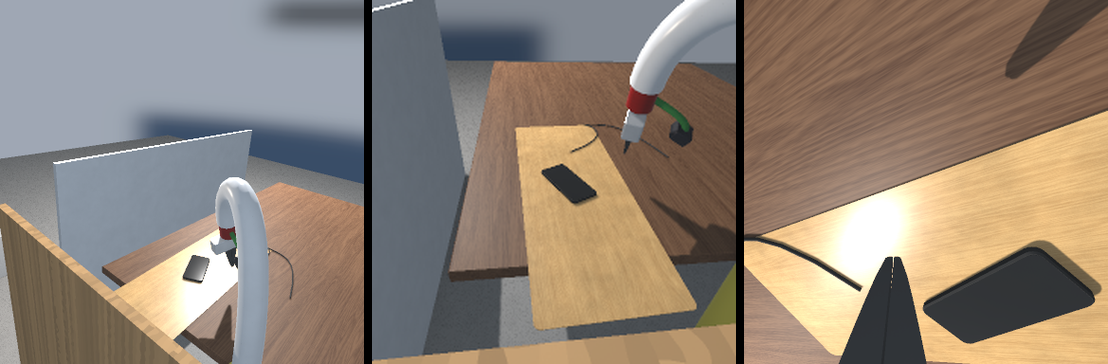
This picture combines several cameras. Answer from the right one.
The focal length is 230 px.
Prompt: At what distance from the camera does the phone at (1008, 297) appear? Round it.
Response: 21 centimetres

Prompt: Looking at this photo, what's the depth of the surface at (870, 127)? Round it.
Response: 17 centimetres

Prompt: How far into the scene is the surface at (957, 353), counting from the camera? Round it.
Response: 29 centimetres

